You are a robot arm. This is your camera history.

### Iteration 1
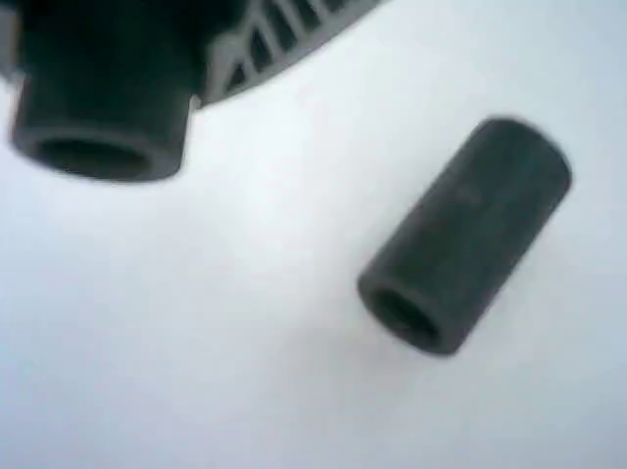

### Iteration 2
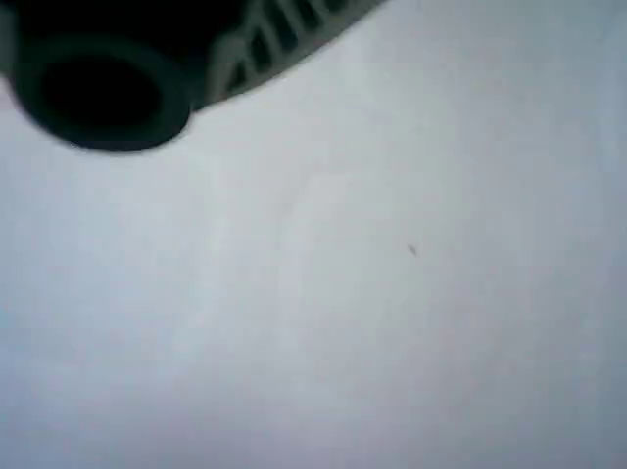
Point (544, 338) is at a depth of 233mm.
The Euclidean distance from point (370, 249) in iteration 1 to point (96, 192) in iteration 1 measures 106mm.
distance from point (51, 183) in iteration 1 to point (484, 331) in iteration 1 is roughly 177mm
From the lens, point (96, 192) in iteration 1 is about 167mm away.
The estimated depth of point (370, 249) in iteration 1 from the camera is 169mm.
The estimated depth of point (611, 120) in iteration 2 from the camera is 197mm.
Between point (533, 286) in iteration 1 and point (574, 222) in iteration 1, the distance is 28mm.
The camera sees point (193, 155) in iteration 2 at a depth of 208mm.
